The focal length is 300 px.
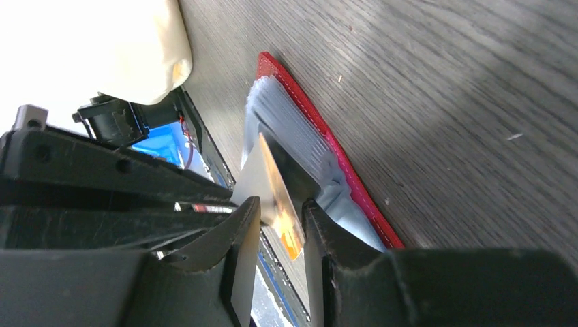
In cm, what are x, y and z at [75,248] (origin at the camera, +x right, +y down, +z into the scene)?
(-9.4, 3.7, 13.1)

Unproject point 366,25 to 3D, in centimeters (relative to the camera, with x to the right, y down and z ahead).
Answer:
(2.6, -4.6, 9.5)

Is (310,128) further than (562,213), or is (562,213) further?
(310,128)

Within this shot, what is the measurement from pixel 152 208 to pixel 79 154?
4.5 centimetres

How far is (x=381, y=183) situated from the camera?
0.386 ft

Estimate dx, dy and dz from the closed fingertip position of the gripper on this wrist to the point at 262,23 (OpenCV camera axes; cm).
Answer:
(-1.0, -9.5, 0.8)

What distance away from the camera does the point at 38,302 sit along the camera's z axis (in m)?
0.030

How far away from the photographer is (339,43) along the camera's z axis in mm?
109

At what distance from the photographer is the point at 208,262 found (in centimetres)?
6.8

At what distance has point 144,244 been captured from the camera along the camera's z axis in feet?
0.514

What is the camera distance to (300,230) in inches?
5.95

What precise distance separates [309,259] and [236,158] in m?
0.225

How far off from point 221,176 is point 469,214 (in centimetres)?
38.0

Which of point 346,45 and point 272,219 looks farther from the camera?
point 272,219

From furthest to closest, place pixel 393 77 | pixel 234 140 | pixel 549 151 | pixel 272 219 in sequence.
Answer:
pixel 234 140 → pixel 272 219 → pixel 393 77 → pixel 549 151

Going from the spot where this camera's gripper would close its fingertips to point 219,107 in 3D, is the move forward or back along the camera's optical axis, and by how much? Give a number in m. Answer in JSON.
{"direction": "forward", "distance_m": 0.155}

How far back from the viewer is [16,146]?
0.405 feet

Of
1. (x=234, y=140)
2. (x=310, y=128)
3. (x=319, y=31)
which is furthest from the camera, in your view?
(x=234, y=140)

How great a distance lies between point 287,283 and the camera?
319mm

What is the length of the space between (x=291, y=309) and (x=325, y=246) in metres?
0.300

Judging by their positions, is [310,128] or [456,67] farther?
[310,128]

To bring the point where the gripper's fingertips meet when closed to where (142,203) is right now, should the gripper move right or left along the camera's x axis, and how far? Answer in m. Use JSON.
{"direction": "left", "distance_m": 0.075}

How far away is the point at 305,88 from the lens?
0.142 metres

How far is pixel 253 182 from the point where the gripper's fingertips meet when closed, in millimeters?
21

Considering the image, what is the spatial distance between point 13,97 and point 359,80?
0.797 metres

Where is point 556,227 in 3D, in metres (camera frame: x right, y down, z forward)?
(0.062, 0.014, 0.067)

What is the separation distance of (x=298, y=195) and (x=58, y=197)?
114mm
